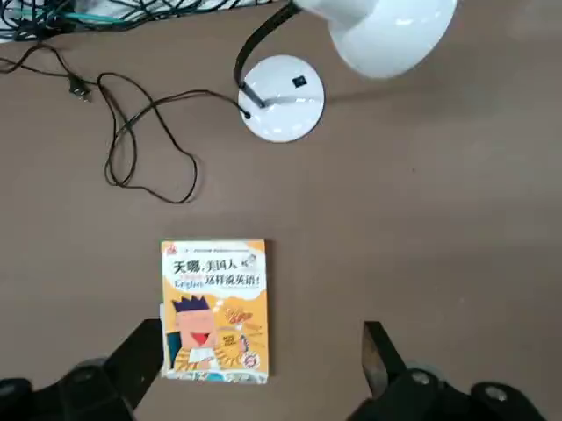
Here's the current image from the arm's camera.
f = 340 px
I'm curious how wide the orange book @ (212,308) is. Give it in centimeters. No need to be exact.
around 18 cm

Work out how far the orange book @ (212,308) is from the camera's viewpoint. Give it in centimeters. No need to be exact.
around 57 cm

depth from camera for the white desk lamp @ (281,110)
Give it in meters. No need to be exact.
around 0.56 m

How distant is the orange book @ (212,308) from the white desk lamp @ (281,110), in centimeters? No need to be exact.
around 35 cm

